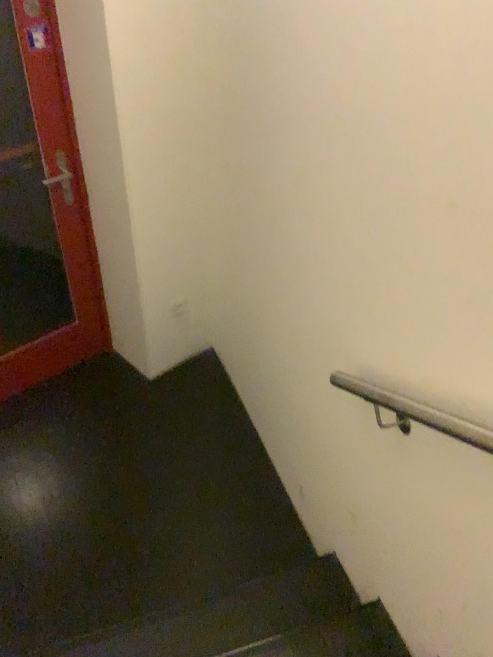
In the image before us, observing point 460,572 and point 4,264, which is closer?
point 460,572

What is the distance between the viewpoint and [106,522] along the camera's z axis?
8.33 ft

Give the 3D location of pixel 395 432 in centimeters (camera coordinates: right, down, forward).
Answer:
(37, 26, 165)

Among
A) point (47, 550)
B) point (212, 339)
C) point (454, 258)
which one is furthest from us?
point (212, 339)

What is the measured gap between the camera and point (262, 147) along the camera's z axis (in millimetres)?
2105

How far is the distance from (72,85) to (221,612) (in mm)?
1901

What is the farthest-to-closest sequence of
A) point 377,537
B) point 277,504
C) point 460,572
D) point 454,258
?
point 277,504
point 377,537
point 460,572
point 454,258

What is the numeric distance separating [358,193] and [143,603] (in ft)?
5.02

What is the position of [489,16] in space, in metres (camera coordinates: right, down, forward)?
(0.37, -0.48, 1.04)

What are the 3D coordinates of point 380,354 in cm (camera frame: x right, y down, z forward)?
(33, 7, 163)

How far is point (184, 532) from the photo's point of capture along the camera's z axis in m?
2.51

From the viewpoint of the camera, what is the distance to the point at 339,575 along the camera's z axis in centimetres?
220

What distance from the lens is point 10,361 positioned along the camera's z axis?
3.01 m

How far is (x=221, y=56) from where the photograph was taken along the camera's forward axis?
231cm

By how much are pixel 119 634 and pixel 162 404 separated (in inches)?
45.1

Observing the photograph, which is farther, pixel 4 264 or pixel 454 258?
pixel 4 264

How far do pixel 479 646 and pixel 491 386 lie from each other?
2.16 ft

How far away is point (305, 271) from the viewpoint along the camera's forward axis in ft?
6.44

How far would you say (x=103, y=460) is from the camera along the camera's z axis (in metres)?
2.77

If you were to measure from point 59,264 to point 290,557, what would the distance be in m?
1.89

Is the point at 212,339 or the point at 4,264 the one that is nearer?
the point at 212,339

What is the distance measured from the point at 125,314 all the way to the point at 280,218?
122 centimetres

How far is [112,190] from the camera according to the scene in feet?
8.61
